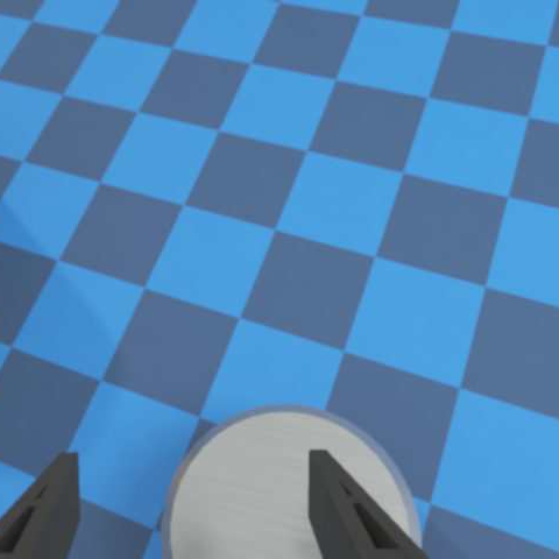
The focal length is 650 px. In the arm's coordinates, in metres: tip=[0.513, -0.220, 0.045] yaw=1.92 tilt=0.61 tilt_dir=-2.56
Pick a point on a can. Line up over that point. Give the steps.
Can: at (267, 485)
Going straight down, the gripper lands at: (227, 517)
Gap right in the image ≈ 0.014 m
Gap up in the image ≈ 0.010 m
Image right, in the arm's axes = (cos(yaw), sin(yaw)) = (cos(1.92), sin(1.92)) = (-0.342, 0.940)
Image up, in the arm's axes = (-sin(yaw), cos(yaw)) = (-0.940, -0.342)
Move = gap right * image right + gap up * image up = 0.014 * (-0.342, 0.940) + 0.010 * (-0.940, -0.342) = (-0.014, 0.010) m
New position = tip + move = (0.513, -0.220) + (-0.014, 0.010) = (0.499, -0.210) m
Length of the move = sqrt((-0.014)^2 + 0.010^2) = 0.017 m
Lined up already (within 0.02 m)? 0.017 < 0.02, so yes
